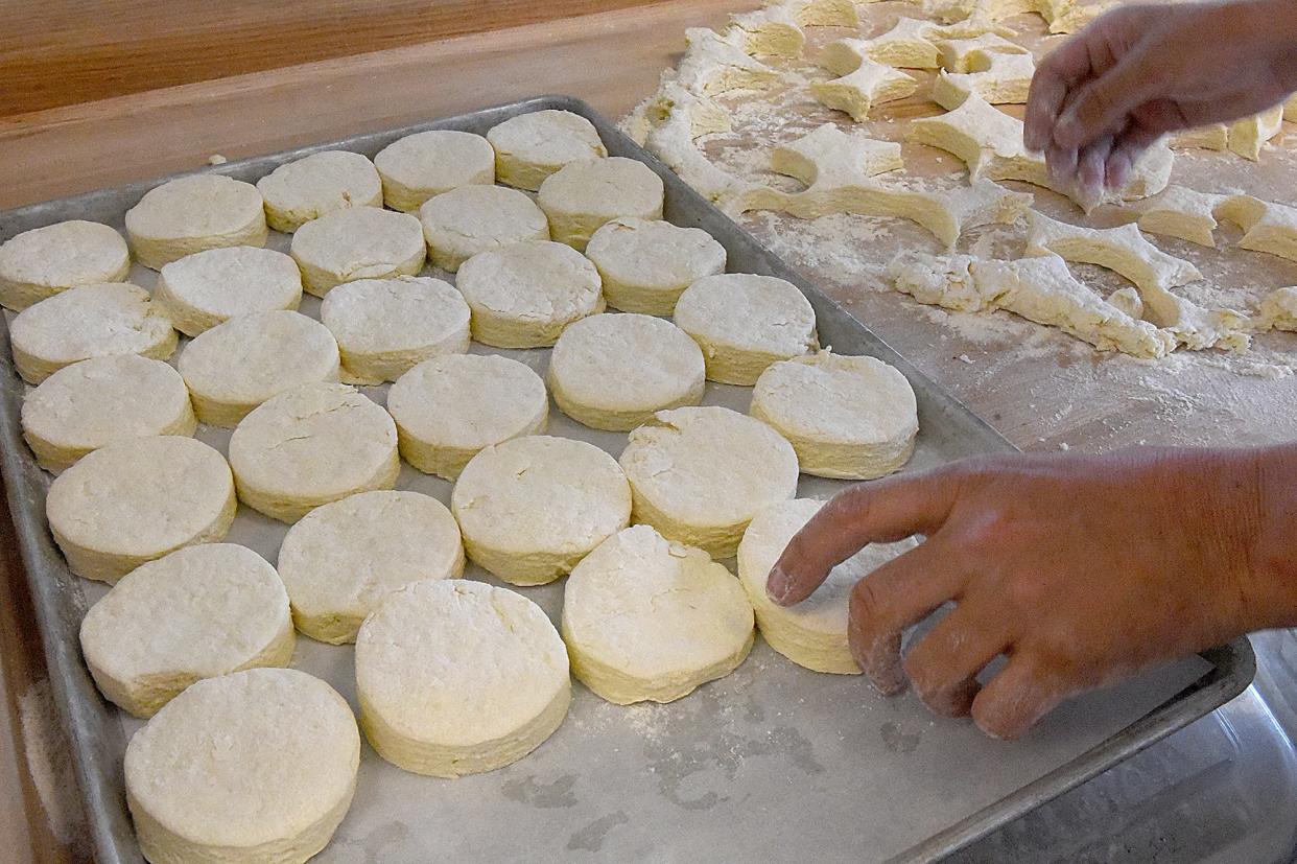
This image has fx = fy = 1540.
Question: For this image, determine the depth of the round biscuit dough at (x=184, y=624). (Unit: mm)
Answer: 532 mm

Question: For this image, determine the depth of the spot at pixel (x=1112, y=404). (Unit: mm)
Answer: 671 mm

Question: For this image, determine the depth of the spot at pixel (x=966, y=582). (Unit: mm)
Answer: 472 mm

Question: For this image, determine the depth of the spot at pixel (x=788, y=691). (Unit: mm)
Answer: 539 mm

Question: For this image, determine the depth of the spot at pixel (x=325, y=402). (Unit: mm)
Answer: 623 mm

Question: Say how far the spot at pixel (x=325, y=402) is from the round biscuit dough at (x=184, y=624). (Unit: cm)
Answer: 12.3 cm

